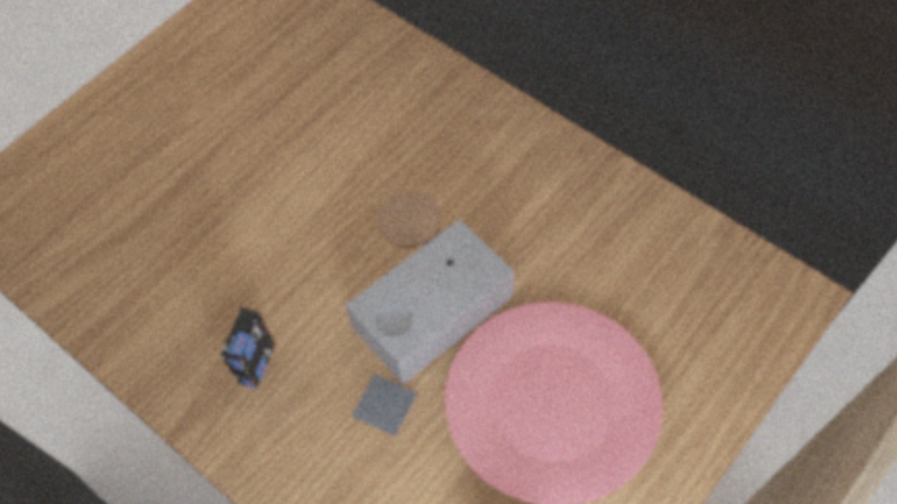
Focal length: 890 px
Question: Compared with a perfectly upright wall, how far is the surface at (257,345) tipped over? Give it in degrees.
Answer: 1

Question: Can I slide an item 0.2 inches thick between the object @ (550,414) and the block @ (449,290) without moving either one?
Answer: yes

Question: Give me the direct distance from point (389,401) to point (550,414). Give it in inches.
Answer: 8.0

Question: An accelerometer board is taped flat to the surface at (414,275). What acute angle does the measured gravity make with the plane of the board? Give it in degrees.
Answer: 90

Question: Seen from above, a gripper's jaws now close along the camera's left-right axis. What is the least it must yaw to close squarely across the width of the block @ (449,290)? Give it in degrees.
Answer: 53

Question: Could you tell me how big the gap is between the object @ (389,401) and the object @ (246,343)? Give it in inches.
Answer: 5.1

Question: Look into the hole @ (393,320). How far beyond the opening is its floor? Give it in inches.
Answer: 0.4

